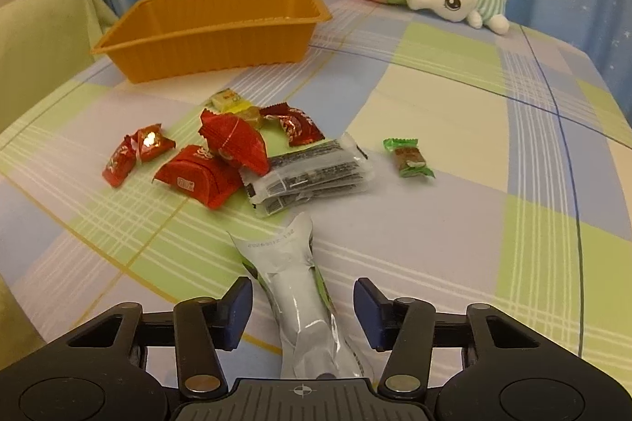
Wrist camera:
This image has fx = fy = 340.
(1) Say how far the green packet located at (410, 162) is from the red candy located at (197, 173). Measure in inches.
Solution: Around 6.0 in
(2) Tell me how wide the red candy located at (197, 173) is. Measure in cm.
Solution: Around 3.3 cm
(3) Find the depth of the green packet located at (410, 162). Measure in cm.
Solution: Around 24.1 cm
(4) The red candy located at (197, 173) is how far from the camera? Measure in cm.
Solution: Around 22.6 cm
